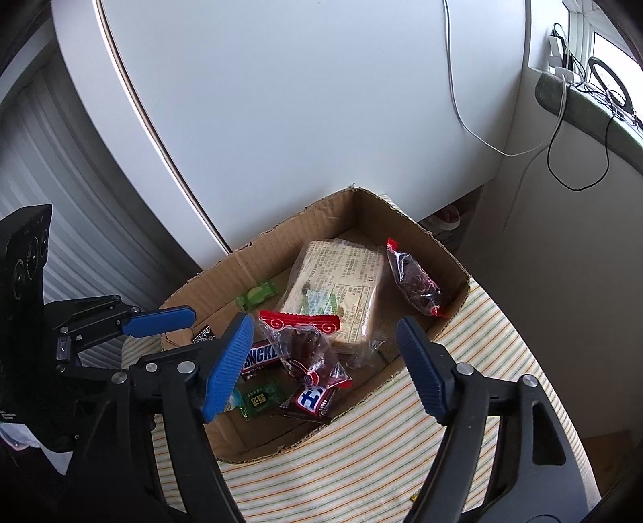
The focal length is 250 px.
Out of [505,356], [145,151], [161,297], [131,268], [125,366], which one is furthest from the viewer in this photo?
[161,297]

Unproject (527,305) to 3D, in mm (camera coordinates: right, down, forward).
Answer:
(583, 143, 513)

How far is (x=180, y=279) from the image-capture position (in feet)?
1.386

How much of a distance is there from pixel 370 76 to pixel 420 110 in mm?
96

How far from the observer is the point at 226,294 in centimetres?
24.7

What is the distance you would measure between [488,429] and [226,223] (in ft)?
1.121

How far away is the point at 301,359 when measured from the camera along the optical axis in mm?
150

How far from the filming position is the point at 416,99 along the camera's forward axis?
9.72 inches

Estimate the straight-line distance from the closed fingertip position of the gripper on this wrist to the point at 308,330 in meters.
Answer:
0.026

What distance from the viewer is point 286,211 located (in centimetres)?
28.4

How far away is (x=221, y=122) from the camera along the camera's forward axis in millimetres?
175

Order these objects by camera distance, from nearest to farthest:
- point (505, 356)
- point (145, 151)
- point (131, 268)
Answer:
point (145, 151) < point (505, 356) < point (131, 268)

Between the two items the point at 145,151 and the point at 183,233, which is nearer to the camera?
the point at 145,151

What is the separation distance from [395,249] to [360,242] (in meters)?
0.077

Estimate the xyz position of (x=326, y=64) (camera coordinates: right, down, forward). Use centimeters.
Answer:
(0.3, -17.5, 17.7)

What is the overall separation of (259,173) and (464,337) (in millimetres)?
262

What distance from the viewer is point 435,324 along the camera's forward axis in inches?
7.65

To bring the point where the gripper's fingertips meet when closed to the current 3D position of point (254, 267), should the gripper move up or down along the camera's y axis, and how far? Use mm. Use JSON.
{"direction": "up", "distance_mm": 24}

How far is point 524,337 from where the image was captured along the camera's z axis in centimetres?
55.0

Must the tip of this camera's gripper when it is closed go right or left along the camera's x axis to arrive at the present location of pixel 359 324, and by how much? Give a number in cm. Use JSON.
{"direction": "right", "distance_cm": 2.7}

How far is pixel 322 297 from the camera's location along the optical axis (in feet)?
0.668

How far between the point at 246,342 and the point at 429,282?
155 mm

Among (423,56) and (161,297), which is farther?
(161,297)

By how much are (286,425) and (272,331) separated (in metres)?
0.104

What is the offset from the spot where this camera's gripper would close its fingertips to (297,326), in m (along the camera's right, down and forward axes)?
(-0.018, 0.009, 0.022)

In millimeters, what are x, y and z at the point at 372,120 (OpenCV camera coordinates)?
(55, -153, 246)
